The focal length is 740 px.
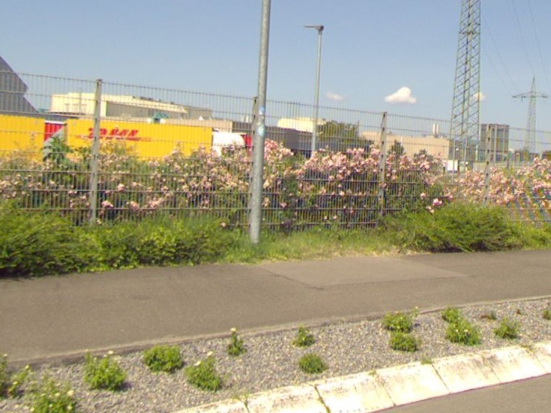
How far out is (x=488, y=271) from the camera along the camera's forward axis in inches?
360

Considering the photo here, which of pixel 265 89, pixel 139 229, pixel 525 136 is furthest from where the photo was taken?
pixel 525 136

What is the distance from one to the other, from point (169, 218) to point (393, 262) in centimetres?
280

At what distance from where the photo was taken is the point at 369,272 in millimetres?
8522

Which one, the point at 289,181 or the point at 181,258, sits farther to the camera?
the point at 289,181

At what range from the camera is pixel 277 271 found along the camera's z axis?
824 cm

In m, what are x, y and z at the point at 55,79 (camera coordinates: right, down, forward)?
(-2.37, -1.33, 8.11)

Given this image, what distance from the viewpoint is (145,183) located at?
9.54 m

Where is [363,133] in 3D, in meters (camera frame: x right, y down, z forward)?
(1.29, -1.04, 10.83)

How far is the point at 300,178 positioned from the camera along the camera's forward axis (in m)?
10.5

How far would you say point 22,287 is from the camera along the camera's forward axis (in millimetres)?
6873

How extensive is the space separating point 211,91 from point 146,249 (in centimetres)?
222

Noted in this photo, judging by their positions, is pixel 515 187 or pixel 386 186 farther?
pixel 515 187

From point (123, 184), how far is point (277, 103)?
7.91 feet

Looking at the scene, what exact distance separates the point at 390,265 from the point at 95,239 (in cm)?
346

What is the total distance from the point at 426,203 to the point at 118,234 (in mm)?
5415

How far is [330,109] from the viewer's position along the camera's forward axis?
1050 centimetres

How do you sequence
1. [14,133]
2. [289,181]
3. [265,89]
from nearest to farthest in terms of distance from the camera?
[265,89], [289,181], [14,133]

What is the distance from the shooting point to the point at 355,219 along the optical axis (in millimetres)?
11211

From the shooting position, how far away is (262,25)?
9.06 m

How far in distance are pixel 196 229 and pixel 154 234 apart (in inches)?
22.8

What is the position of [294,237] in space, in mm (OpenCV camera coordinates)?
(266, 397, 9854)

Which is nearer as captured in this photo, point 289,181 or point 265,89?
point 265,89
